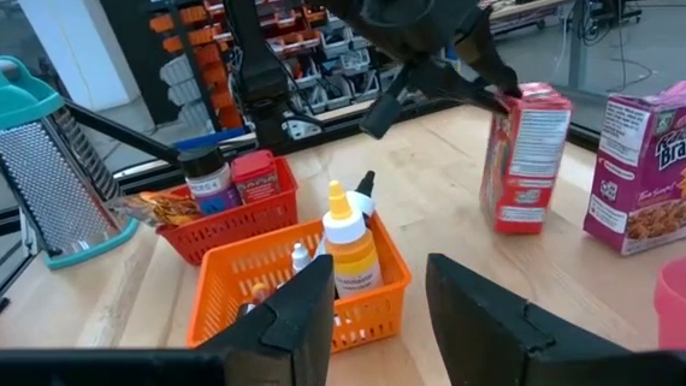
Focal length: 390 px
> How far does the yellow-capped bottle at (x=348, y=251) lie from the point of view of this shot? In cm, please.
roughly 26 cm
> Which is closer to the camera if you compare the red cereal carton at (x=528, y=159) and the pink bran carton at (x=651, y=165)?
the pink bran carton
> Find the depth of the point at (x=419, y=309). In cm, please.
roughly 31 cm
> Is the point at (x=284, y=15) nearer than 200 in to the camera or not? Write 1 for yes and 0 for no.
1
